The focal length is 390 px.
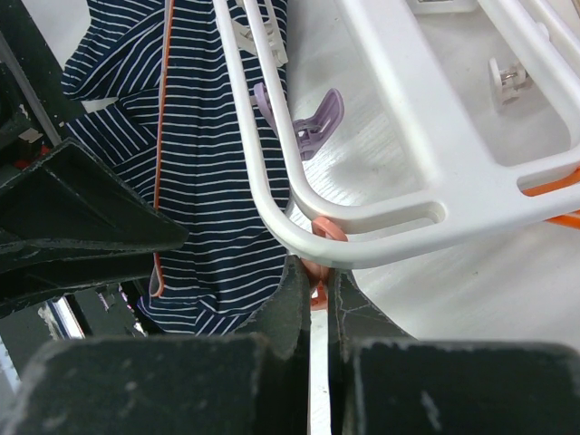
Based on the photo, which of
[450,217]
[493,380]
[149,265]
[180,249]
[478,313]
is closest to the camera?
[493,380]

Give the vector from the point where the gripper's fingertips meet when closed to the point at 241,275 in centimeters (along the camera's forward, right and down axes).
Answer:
(11.1, -4.3, 2.1)

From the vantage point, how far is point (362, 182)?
24.5 centimetres

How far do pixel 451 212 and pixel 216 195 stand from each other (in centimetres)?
18.5

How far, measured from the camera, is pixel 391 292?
0.234 metres

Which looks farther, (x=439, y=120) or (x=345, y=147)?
(x=345, y=147)

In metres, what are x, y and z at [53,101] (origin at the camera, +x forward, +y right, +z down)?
(0.341, -0.195, -0.095)

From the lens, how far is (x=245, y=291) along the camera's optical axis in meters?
0.256

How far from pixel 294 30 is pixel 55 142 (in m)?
0.213

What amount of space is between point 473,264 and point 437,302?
31 mm

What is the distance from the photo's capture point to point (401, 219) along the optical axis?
0.125 meters

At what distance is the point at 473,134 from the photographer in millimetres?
128

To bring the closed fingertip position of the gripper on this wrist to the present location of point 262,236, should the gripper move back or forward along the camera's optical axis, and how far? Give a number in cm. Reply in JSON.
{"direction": "forward", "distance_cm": 10.8}

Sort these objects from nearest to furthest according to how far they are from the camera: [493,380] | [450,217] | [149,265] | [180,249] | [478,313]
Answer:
[493,380] → [450,217] → [478,313] → [149,265] → [180,249]

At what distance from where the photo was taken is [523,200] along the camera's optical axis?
11.6 centimetres

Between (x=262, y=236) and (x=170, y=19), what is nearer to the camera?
(x=262, y=236)

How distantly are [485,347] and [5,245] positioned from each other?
20.1 centimetres

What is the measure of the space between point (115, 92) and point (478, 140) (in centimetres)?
27.4

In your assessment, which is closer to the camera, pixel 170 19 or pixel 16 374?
pixel 170 19

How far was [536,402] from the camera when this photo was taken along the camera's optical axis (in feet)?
0.095

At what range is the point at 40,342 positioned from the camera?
1.039ft

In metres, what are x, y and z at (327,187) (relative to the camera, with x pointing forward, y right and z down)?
(0.253, 0.025, -0.020)

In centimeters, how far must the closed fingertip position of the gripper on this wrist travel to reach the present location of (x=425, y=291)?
10.7

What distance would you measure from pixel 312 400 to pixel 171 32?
279 millimetres

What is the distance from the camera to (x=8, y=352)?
327 millimetres

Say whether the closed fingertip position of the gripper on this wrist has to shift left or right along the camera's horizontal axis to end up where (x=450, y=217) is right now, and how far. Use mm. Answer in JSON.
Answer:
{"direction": "right", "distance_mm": 38}

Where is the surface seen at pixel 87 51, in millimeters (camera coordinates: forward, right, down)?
(309, -152, -125)
